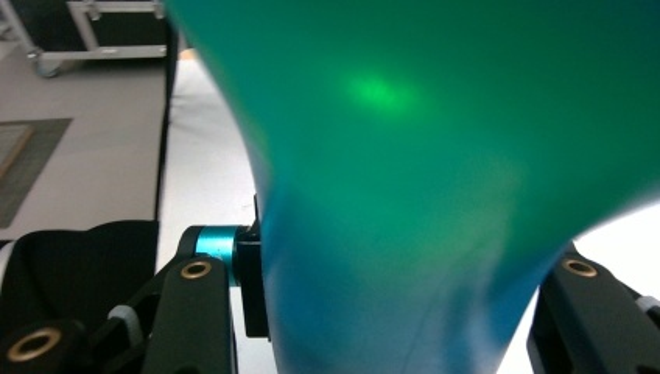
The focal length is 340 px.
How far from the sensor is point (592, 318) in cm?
5.7

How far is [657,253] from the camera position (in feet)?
0.81

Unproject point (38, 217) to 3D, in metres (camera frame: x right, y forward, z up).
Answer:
(-1.005, 1.159, -0.103)

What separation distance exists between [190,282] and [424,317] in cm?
4.6

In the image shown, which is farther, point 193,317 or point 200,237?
point 200,237

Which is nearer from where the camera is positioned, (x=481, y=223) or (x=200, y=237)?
(x=481, y=223)

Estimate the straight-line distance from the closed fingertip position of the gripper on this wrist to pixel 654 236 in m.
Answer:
0.28

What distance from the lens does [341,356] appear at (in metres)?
0.07

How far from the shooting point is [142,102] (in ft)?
5.69

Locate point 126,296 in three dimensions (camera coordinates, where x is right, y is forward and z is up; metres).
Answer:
(-0.181, 0.301, -0.098)

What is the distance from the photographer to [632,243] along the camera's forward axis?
25.3 cm

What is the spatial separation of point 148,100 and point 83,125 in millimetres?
322

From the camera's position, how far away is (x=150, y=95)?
5.838 ft

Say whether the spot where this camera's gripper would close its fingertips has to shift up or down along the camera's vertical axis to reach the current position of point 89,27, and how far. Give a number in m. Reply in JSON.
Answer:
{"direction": "up", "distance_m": 0.837}

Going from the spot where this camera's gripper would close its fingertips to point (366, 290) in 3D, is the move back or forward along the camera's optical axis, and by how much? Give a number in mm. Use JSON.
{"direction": "back", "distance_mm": 53}

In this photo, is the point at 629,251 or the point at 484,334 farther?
the point at 629,251

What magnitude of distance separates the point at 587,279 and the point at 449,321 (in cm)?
3.0

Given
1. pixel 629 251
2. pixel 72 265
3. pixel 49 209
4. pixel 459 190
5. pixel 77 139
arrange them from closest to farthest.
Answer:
pixel 459 190 < pixel 629 251 < pixel 72 265 < pixel 49 209 < pixel 77 139

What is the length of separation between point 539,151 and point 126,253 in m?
0.37

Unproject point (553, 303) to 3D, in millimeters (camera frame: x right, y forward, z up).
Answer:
(44, 65, -22)

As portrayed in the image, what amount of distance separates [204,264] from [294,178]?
0.04 m

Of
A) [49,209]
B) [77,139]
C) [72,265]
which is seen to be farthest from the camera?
[77,139]

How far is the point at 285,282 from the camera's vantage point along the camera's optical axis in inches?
2.67

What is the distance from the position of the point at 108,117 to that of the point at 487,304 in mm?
1937

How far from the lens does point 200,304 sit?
6.2 cm

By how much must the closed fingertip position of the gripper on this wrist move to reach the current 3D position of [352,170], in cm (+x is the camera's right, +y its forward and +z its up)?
(-0.5, -6.1, 1.1)

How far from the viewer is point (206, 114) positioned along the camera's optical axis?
342mm
